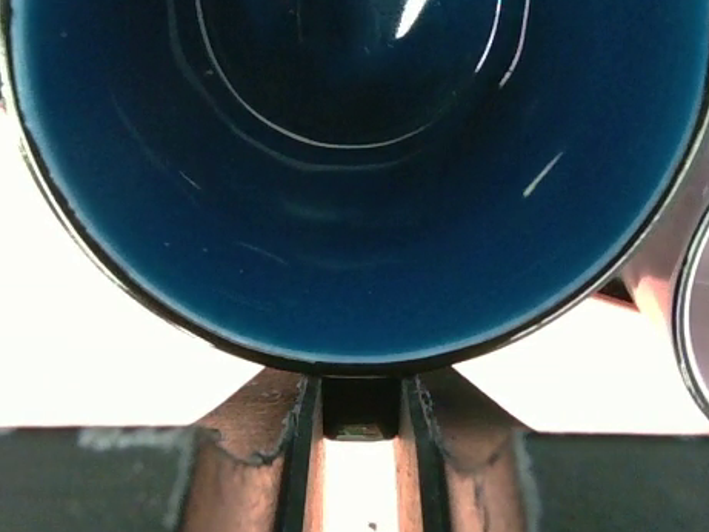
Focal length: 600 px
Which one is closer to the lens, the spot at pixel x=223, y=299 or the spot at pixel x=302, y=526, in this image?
spot at pixel x=302, y=526
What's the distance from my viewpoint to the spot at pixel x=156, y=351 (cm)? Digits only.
23.3
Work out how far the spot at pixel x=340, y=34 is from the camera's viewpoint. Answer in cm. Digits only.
14.3
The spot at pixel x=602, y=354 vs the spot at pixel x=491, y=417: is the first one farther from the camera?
Yes.
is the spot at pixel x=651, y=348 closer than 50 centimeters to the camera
Yes.
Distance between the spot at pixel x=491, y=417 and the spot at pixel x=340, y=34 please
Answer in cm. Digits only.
10.0
